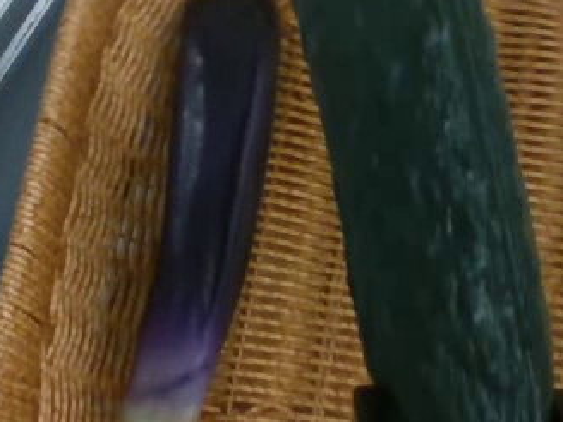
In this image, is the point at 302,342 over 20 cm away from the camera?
Yes
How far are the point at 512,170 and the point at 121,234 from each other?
25.3 cm
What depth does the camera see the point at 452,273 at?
15.0 cm
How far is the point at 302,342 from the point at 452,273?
24.3 cm
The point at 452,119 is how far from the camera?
15.0 cm
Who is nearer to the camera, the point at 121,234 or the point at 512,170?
The point at 512,170
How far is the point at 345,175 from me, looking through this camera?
15.7 cm
